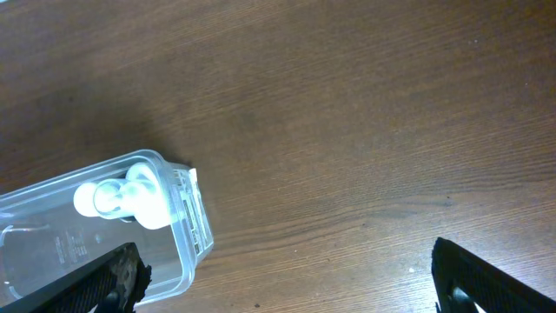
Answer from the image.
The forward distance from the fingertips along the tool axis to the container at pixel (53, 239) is 21.5cm.
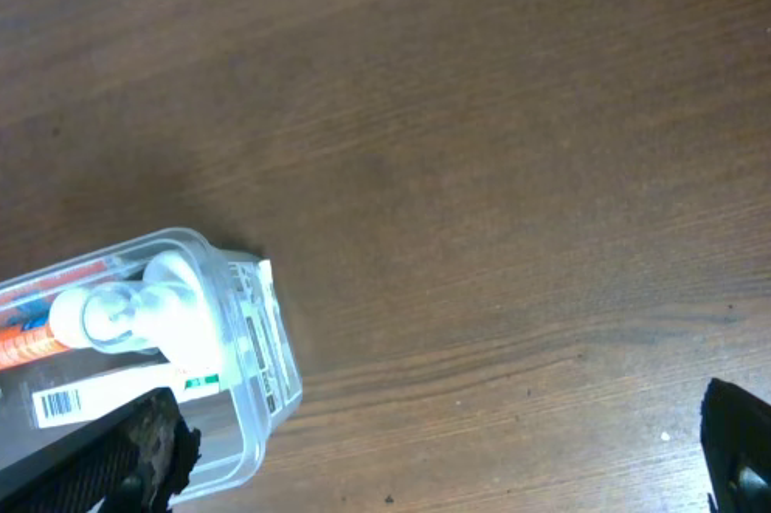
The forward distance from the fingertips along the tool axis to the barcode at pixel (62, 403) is 15.8cm.
